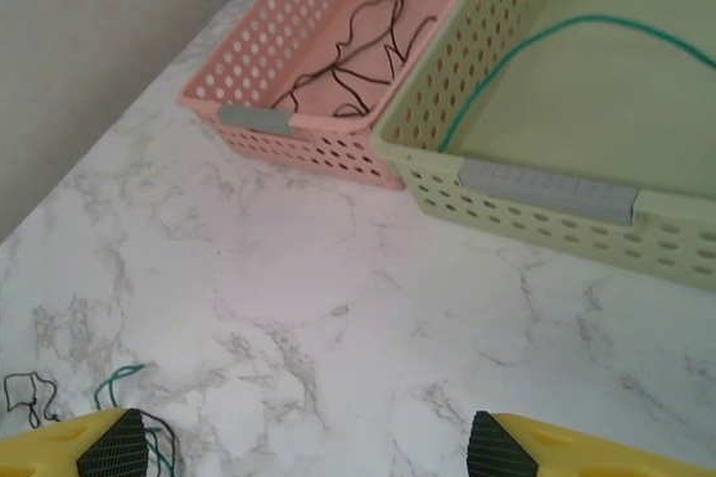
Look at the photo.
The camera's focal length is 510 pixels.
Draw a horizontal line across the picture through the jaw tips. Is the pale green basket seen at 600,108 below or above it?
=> above
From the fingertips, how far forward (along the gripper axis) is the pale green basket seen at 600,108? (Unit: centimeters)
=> about 27.4 cm
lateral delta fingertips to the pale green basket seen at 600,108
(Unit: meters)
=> 0.195 m right
